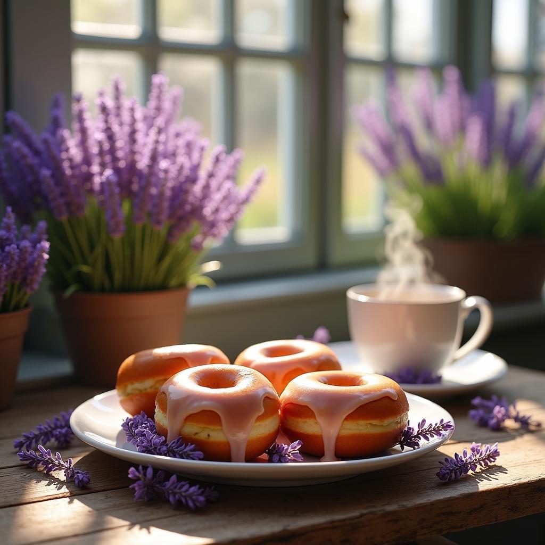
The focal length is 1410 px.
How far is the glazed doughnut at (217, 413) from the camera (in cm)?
105.0
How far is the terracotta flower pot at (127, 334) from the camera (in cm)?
132.9
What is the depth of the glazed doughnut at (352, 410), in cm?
106.7
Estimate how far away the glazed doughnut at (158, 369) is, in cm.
114.7
